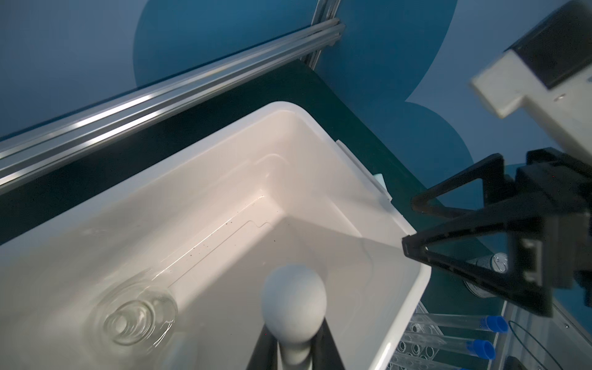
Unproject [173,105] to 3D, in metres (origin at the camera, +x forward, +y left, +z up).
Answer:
(0.309, 0.176, 0.134)

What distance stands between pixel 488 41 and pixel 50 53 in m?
0.597

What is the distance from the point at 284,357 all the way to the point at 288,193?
274 millimetres

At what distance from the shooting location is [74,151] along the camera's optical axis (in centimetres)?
24.7

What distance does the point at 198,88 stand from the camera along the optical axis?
32.6 centimetres

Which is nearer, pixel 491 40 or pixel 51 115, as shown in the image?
pixel 51 115

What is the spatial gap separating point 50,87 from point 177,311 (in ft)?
0.932

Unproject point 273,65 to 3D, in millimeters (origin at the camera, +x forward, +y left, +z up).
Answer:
(406, 35, 250)

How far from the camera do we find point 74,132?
0.240m

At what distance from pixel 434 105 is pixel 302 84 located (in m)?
0.287

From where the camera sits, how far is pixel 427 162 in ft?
1.639

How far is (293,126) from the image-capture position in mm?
249

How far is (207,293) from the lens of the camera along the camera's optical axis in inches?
11.38

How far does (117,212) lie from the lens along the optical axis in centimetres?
16.6

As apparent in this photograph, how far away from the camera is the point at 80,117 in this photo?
247mm

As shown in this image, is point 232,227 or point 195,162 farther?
point 232,227

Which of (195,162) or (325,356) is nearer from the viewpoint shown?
(325,356)
